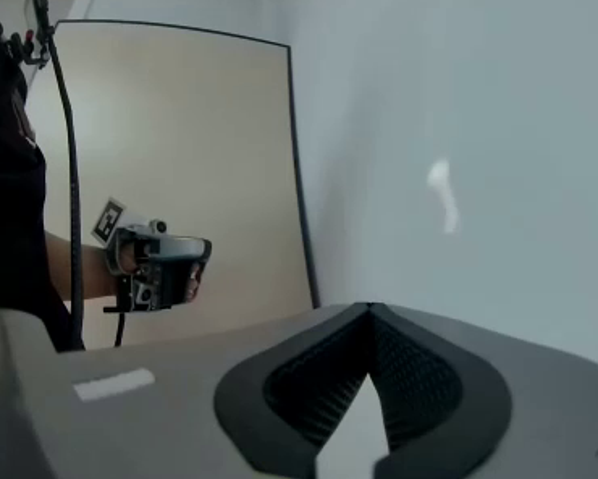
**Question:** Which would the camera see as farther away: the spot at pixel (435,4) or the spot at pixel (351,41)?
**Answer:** the spot at pixel (351,41)

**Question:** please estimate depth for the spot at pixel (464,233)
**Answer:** 0.305 m

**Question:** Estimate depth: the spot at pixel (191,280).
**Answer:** 0.373 m

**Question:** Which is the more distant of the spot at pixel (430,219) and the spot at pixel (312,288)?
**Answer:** the spot at pixel (312,288)

